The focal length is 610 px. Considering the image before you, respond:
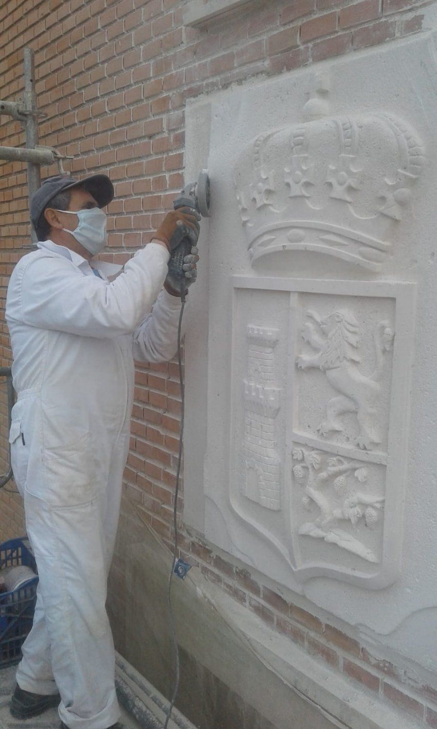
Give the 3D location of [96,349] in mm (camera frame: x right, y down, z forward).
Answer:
(-504, -63, 2518)

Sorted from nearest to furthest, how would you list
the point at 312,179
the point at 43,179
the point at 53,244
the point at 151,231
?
the point at 312,179, the point at 53,244, the point at 151,231, the point at 43,179

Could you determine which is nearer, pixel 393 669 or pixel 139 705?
pixel 393 669

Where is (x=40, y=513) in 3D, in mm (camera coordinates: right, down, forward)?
(-724, 607, 2488)

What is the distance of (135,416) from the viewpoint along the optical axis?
128 inches

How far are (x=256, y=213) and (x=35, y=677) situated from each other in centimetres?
232

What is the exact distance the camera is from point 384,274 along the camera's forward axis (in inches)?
72.1

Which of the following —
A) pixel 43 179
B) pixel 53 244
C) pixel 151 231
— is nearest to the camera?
pixel 53 244

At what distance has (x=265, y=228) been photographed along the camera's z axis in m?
2.16

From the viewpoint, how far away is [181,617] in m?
2.90

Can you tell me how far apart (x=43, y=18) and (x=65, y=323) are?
8.97ft

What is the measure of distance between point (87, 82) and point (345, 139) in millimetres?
2220

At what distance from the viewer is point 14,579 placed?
11.1 ft

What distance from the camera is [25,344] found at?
2.52 m

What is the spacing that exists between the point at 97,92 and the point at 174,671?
3066 millimetres

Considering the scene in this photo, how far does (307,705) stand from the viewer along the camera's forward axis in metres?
2.20

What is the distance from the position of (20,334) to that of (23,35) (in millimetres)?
2830

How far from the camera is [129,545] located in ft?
11.0

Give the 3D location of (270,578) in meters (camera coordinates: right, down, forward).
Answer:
(0.21, 0.84, 2.41)

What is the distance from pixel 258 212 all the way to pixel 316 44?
0.57m

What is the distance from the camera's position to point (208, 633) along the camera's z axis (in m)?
2.72

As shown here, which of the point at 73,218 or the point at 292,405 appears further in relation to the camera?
the point at 73,218

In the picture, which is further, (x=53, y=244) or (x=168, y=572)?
(x=168, y=572)
